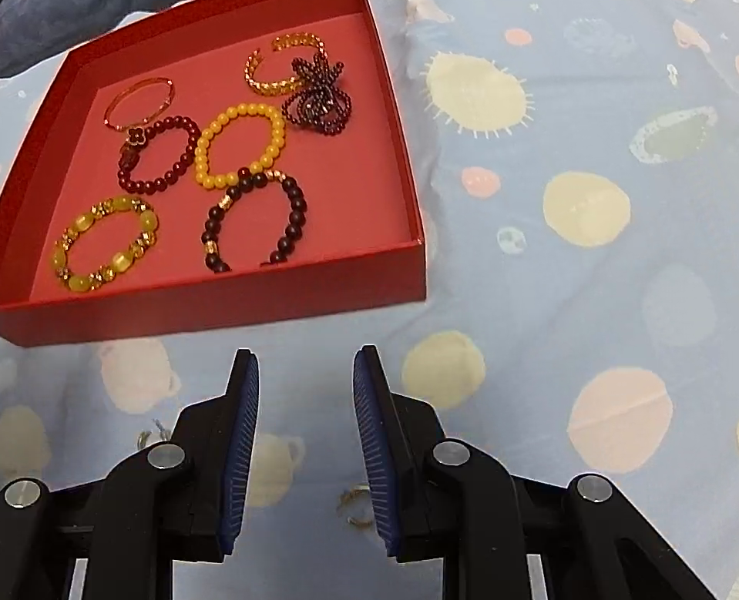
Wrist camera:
Work out whether the spot at pixel [253, 563] or the spot at pixel [78, 349] is the more distant one. Answer: The farther one is the spot at pixel [78, 349].
I'd like the distance from the camera to the spot at pixel [287, 497]. Answer in inches. A rough figure will do. Answer: Somewhere near 7 inches.
Nearer to camera: the spot at pixel [359, 532], or the spot at pixel [465, 92]? Answer: The nearer one is the spot at pixel [359, 532].
How far does the camera sit from the spot at pixel [518, 139]? Answer in inches. A rough figure will do. Answer: Looks like 9 inches.
I'm wondering how far the spot at pixel [297, 524] is from the spot at pixel [78, 349]. Answer in inches. A rough figure will do. Answer: Close to 6 inches.
What's the range from the camera to the spot at pixel [297, 524]? Answer in inches. A rough figure will do. Answer: Looks like 7 inches.
